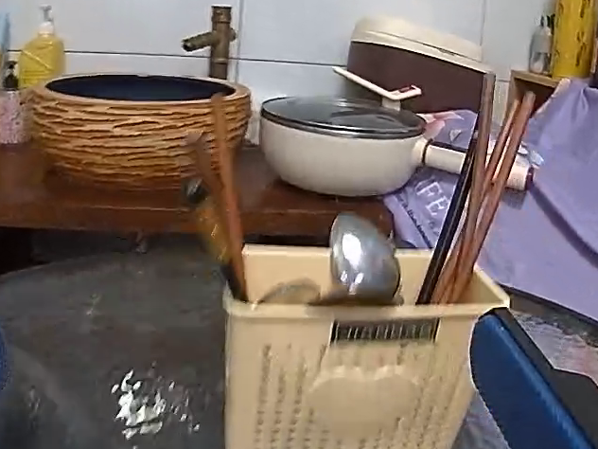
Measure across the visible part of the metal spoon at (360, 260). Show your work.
True span ≈ 3.9 cm
Opposite edges: (329, 256), (398, 266)
Span in the image = √((398 - 329)² + (266 - 256)²) = 70 px
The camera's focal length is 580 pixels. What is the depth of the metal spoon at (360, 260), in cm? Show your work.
Depth = focal length · true span / span in the image = 580 · 3.9 / 70 = 32.3 cm
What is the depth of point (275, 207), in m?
0.867
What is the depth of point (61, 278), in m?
0.585
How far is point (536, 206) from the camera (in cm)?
81.9
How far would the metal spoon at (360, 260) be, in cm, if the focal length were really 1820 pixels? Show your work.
Depth = focal length · true span / span in the image = 1820 · 3.9 / 70 = 101.4 cm
